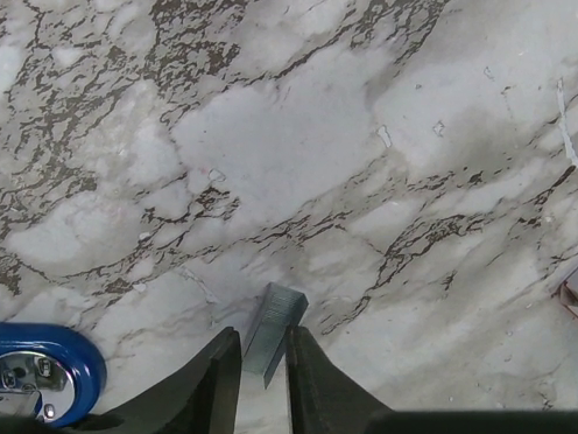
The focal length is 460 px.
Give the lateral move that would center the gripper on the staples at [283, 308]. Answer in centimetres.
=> right by 0.7 cm
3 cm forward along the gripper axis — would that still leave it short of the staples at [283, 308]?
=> no
